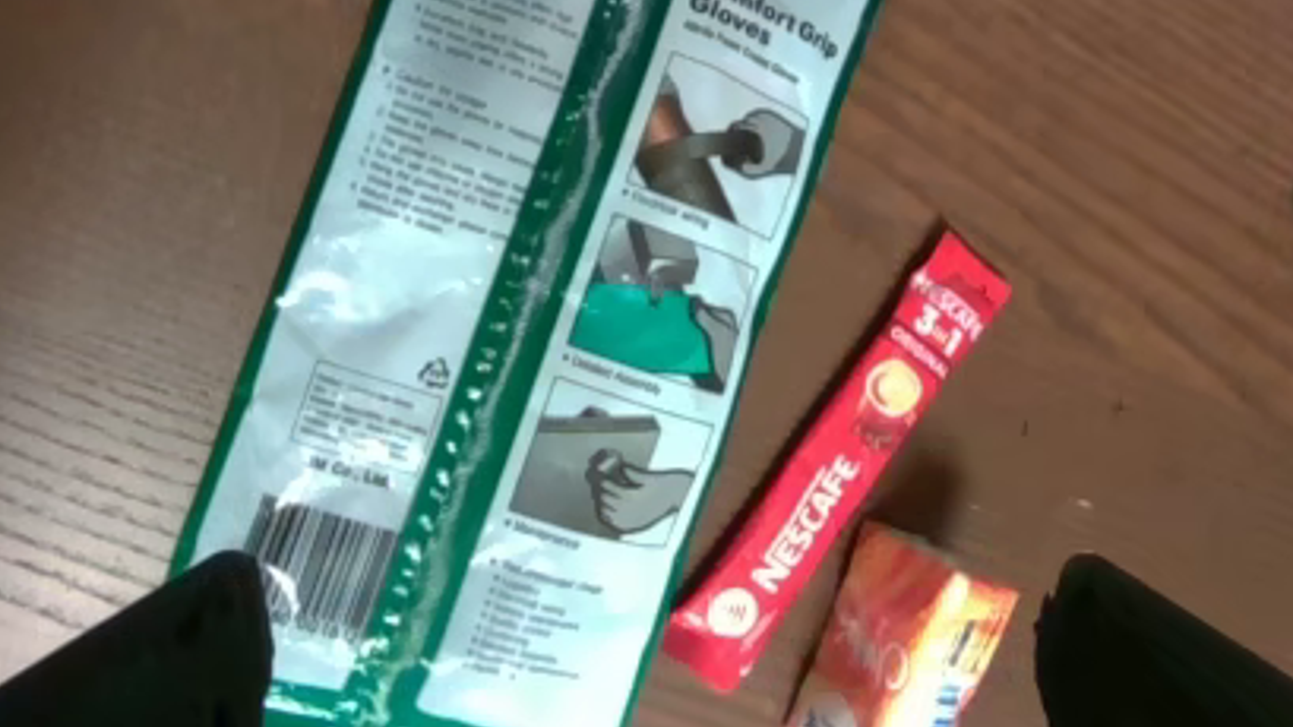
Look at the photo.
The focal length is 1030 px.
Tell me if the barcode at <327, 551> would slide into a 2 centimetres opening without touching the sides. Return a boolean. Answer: false
